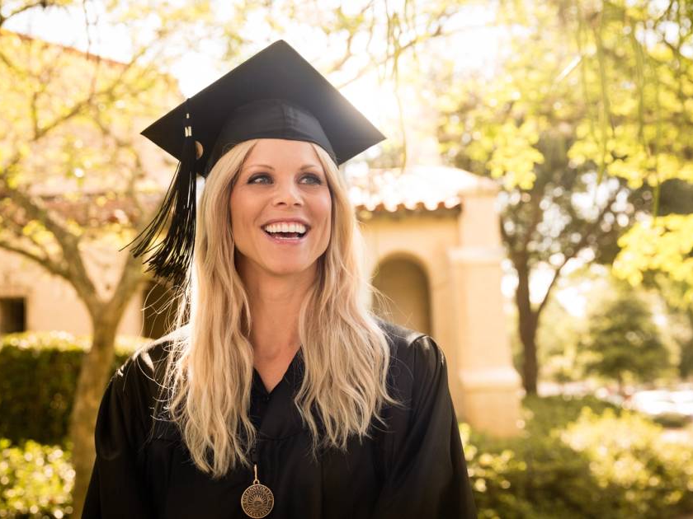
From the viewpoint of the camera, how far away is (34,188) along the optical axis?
8.46m

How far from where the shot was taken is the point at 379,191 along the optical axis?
752cm

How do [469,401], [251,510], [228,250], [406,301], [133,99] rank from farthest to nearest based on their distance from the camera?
[406,301]
[469,401]
[133,99]
[228,250]
[251,510]

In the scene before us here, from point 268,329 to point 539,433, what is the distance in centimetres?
956

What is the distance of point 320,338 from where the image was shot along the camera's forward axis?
2.16 m

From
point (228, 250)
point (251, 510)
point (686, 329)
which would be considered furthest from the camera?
point (686, 329)

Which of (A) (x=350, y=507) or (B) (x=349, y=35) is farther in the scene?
(B) (x=349, y=35)

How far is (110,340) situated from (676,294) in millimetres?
17080

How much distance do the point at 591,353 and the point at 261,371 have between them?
103 feet

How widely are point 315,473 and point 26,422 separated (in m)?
8.50

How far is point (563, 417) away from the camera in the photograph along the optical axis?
13.9m

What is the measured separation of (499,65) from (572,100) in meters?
0.88

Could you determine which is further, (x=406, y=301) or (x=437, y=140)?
(x=406, y=301)

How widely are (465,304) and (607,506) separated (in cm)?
406

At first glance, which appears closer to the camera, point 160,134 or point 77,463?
point 160,134

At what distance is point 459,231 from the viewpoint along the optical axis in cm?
1170

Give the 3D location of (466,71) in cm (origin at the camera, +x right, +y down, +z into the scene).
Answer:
(176, -277, 942)

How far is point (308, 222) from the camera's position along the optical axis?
2.12 m

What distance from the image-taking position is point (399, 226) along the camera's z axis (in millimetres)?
12093

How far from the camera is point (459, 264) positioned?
11300mm

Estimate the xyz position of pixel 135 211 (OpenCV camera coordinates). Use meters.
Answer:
(-2.33, -0.53, 7.01)

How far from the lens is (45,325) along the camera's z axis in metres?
12.7

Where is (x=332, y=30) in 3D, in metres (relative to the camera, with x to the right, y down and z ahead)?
(-0.10, -1.64, 4.55)
